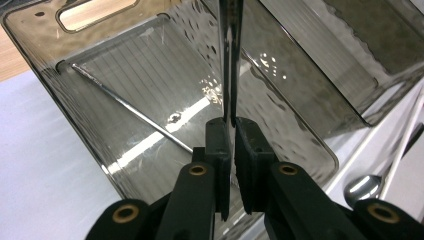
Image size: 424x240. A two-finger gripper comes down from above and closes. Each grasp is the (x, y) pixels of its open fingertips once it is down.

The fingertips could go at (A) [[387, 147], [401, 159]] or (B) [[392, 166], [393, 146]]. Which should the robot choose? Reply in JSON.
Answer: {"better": "A", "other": "too_narrow"}

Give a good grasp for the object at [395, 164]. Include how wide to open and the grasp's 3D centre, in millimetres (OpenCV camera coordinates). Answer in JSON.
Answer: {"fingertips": [[384, 149], [401, 163]], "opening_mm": 29, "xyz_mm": [239, 48, 284]}

